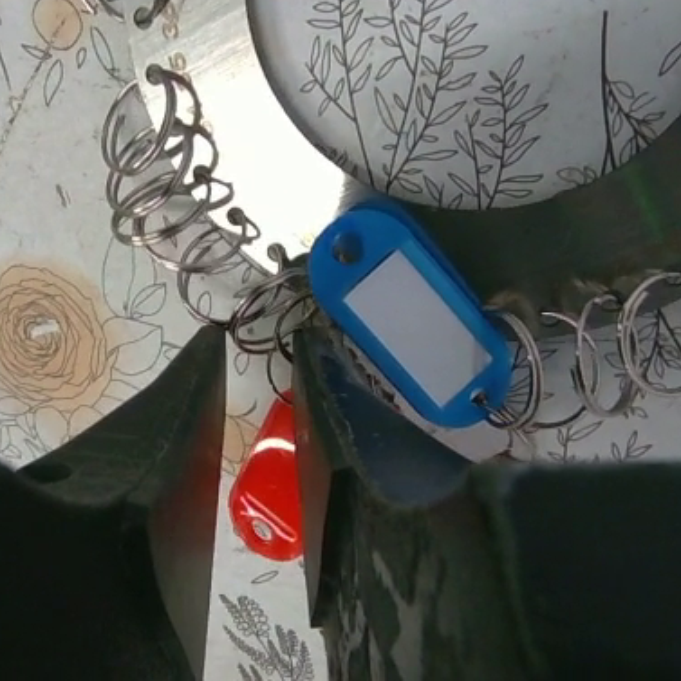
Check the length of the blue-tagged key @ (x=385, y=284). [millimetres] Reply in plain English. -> The maximum extent of the blue-tagged key @ (x=385, y=284) is roughly 48 millimetres.
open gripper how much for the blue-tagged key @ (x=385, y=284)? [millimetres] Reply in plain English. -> To fit around the blue-tagged key @ (x=385, y=284), the fingers should spread 23 millimetres.
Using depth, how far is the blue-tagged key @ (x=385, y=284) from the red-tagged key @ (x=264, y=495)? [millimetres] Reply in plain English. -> Measured point to point, the blue-tagged key @ (x=385, y=284) and the red-tagged key @ (x=264, y=495) are 55 millimetres apart.
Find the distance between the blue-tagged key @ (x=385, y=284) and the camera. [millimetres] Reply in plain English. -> The image puts the blue-tagged key @ (x=385, y=284) at a depth of 135 millimetres.
